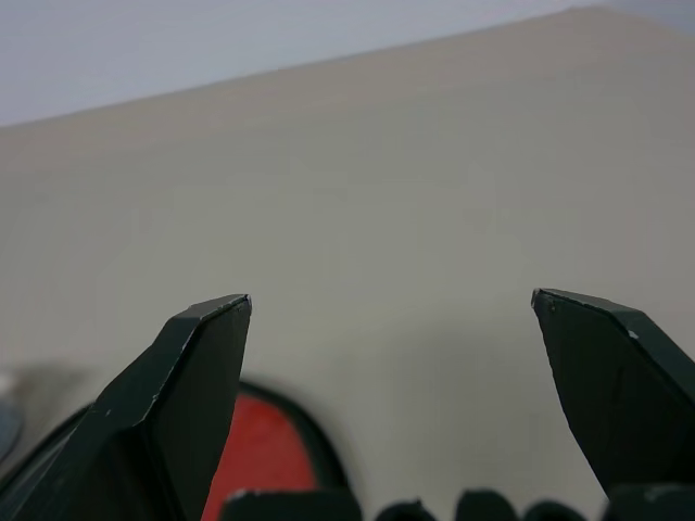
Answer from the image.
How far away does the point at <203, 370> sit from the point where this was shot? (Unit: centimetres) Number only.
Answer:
7.3
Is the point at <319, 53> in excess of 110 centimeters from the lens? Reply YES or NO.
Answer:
NO.
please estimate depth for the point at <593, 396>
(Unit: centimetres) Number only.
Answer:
7.9
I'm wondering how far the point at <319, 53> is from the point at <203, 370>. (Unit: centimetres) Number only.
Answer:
58.7
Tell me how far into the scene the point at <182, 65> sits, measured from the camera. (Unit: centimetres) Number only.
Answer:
58.2
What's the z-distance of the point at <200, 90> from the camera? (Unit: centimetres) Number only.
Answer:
55.6
